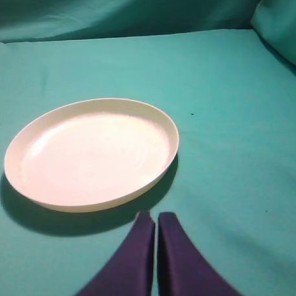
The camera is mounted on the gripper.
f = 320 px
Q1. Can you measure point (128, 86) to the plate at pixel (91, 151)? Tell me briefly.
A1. The 3D distance between point (128, 86) and the plate at pixel (91, 151) comes to 13.8 centimeters.

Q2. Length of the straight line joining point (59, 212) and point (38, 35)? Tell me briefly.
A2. Point (59, 212) and point (38, 35) are 44.8 centimeters apart.

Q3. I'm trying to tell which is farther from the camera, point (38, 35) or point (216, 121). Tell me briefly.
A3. Of point (38, 35) and point (216, 121), the one sitting further away is point (38, 35).

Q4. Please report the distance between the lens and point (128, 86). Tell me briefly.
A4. In this image, the depth of point (128, 86) is roughly 45.3 centimeters.

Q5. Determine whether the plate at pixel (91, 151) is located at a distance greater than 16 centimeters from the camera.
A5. yep

